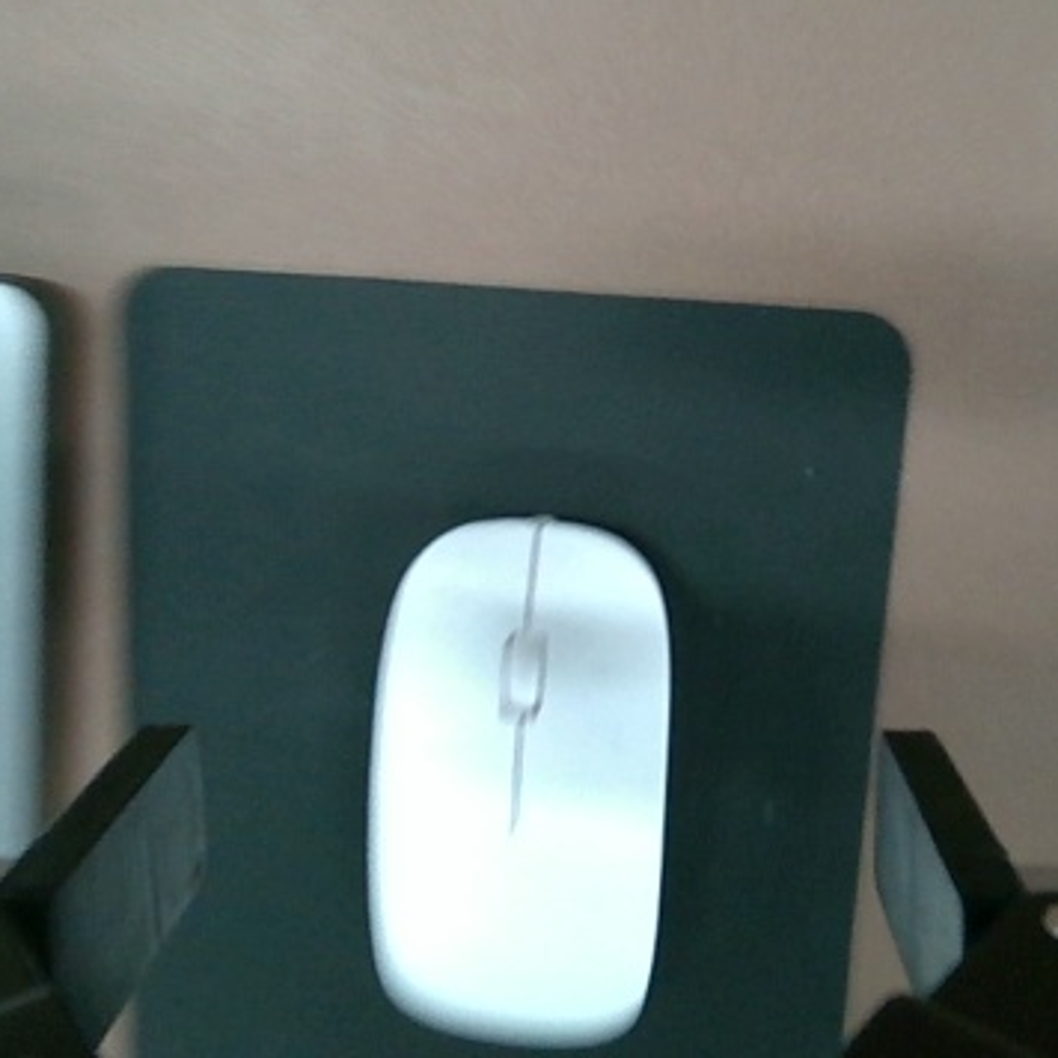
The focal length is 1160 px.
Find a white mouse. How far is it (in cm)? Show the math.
Location: (524, 679)
Opposite edges: (374, 773), (665, 788)
Span in the image = sqrt((665 - 374)**2 + (788 - 773)**2) = 291 px
True span ~ 5.6 cm
Depth = focal length * true span / span in the image = 1160 * 5.6 / 291 = 22.3 cm
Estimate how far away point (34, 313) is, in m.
0.228
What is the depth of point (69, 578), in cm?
24.3
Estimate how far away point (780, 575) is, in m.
0.230
